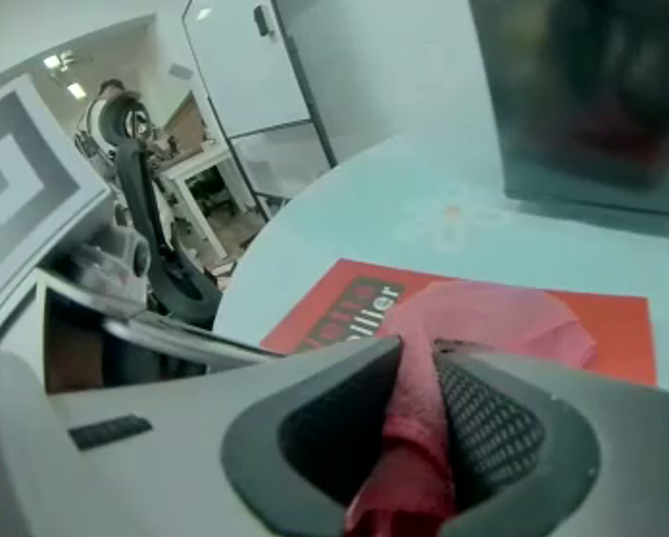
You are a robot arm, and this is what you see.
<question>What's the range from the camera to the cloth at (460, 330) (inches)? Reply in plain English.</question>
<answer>The cloth at (460, 330) sits about 4.4 in away.</answer>
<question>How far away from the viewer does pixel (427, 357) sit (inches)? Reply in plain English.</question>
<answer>4.2 in or so.</answer>
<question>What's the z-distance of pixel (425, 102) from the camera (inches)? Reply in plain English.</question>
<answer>Somewhere near 34.8 in.</answer>
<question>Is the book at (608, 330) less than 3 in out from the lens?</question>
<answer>Nope.</answer>
